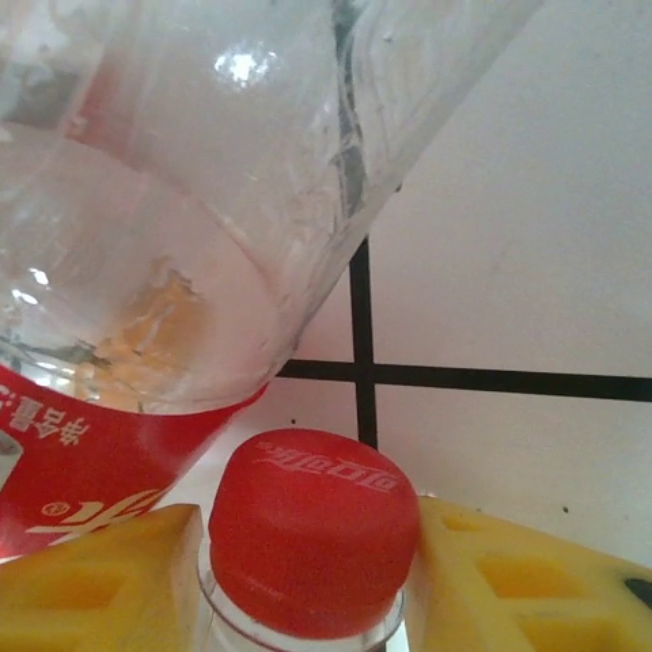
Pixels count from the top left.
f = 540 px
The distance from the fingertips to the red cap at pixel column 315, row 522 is 24 mm.
